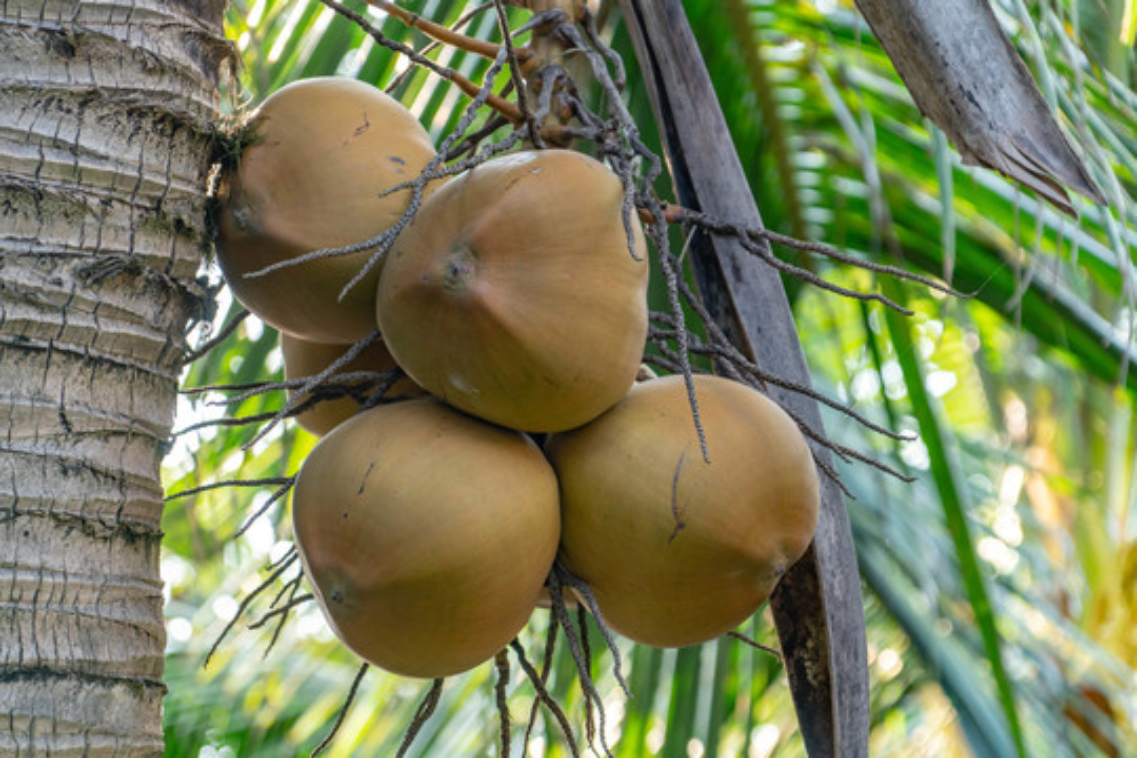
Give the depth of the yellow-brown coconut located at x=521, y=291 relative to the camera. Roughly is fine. 4 ft
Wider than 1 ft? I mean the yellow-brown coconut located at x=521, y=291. nope
